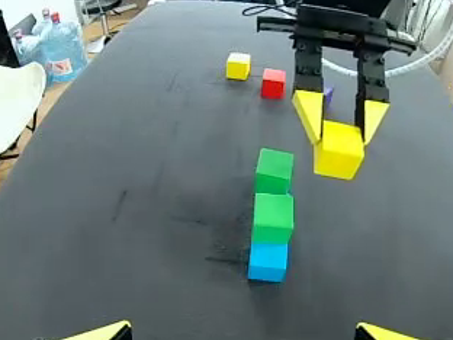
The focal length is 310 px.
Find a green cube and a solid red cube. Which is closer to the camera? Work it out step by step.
Green cube: pixel (275, 223), depth ≈ 23.2 cm
Solid red cube: pixel (275, 79), depth ≈ 38.5 cm
Compare the depths: 23.2 < 38.5
Answer: green cube
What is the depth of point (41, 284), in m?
0.249
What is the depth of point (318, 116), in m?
0.209
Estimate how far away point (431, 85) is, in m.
0.490
